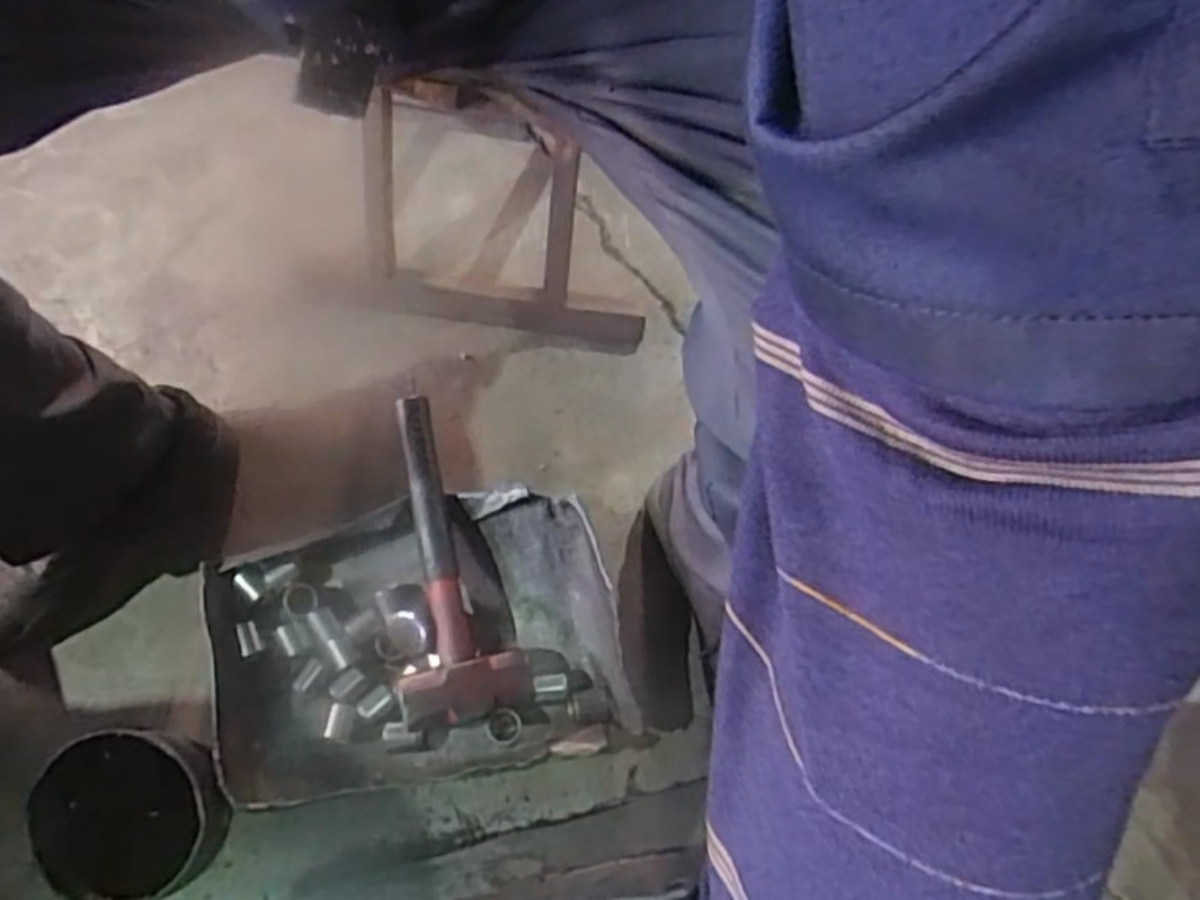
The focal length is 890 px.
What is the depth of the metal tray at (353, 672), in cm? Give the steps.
Edge pixels: (213, 683), (617, 616)
Actual size ≈ 32.6 cm
Apparent size = √((617 - 213)² + (683 - 616)²) = 410 px
Depth = focal length · actual size / apparent size = 890 · 32.6 / 410 = 70.8 cm
